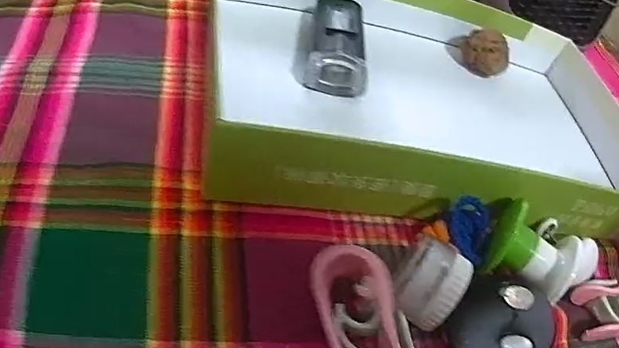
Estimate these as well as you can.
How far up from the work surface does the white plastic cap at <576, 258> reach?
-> 1.3 inches.
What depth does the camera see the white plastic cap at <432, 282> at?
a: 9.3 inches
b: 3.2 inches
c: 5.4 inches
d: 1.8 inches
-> c
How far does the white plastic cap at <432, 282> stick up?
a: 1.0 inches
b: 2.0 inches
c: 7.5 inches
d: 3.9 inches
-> a
